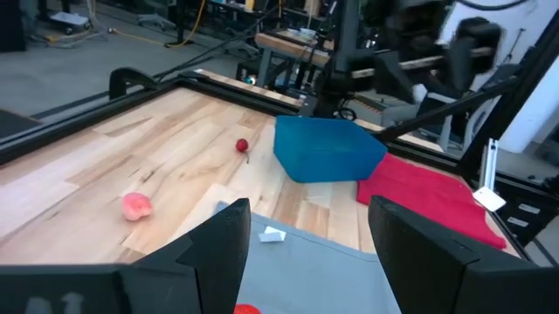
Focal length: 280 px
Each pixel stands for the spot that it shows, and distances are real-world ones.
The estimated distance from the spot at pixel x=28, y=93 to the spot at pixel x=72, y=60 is 95 cm.
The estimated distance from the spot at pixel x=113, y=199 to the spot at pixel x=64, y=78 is 288 cm.
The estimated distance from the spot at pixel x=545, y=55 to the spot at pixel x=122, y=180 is 77 cm.
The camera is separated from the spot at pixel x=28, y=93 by 213 cm.
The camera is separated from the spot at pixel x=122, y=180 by 37 cm.
